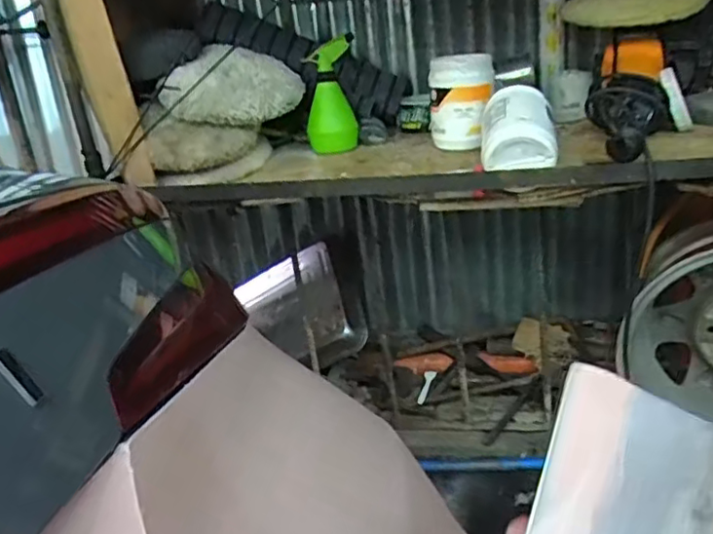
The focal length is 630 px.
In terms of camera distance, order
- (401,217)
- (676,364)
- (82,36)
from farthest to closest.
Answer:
(401,217), (676,364), (82,36)

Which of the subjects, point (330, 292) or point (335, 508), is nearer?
point (335, 508)

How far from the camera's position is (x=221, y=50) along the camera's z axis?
3.603ft

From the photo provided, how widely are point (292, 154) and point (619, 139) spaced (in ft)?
1.82

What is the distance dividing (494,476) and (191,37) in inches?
38.16

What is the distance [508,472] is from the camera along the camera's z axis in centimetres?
116.7

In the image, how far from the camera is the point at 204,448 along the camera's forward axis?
0.41 m

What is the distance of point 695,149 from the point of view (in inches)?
32.26

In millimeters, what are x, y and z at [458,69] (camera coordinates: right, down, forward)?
(150, -290, 932)

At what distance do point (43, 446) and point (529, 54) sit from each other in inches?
39.38

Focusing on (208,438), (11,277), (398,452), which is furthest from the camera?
(398,452)

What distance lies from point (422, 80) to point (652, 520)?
106.3cm

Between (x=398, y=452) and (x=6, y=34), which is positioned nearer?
(x=398, y=452)

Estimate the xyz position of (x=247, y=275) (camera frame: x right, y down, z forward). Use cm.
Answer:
(-26.3, 2.0, 153.4)

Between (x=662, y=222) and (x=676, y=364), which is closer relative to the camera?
(x=662, y=222)

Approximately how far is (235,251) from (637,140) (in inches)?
37.66

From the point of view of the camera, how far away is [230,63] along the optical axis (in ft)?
3.46

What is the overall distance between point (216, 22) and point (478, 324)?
912 mm

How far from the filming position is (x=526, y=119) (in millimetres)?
811

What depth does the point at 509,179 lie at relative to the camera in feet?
2.75

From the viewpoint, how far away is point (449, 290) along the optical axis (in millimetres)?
1487

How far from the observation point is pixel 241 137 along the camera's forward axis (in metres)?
1.01

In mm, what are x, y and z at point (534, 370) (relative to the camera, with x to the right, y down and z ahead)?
(357, 209, 1274)
